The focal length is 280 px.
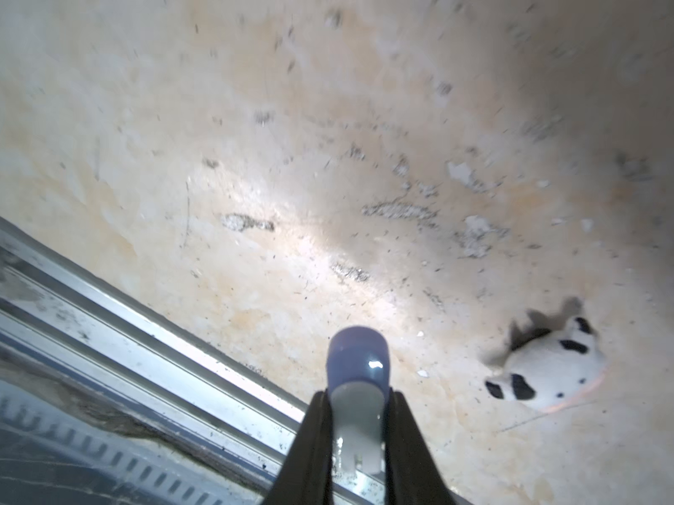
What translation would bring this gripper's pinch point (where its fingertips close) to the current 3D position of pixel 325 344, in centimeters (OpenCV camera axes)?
(-1.1, 0.2, 7.8)

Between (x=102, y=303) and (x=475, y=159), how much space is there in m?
0.217

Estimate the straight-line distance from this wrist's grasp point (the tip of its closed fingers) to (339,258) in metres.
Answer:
0.075

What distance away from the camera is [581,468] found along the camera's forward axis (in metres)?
0.203

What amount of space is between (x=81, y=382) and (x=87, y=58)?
17.5 cm

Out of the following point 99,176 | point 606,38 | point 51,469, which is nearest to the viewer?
point 606,38

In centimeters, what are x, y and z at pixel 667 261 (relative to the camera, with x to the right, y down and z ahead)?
(18.1, 0.4, 14.8)

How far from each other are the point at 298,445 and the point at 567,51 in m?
0.173

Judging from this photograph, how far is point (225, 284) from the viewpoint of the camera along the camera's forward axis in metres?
0.163

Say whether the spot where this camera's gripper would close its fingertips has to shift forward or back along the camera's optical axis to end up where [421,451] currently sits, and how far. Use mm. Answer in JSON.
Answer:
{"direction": "back", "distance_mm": 28}

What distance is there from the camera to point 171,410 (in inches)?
7.61

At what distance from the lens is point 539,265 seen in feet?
0.496

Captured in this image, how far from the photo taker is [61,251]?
0.523 ft

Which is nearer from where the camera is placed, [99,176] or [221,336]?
[99,176]

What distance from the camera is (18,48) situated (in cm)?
12.7

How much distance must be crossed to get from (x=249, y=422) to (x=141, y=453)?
0.259 ft

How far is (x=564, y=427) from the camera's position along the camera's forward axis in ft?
0.624

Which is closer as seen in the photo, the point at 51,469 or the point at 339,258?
the point at 339,258

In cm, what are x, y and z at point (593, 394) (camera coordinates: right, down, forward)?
(16.8, 8.7, 18.0)

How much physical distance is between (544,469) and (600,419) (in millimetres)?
54

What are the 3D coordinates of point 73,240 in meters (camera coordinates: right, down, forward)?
(-0.141, -0.006, 0.157)

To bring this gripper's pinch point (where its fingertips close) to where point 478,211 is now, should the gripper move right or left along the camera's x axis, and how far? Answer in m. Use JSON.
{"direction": "right", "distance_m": 0.068}

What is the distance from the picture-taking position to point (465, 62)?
121mm

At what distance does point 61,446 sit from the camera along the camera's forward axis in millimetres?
200

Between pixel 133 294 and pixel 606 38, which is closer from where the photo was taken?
pixel 606 38

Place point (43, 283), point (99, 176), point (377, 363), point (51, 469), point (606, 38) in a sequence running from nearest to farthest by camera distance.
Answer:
point (377, 363)
point (606, 38)
point (99, 176)
point (43, 283)
point (51, 469)
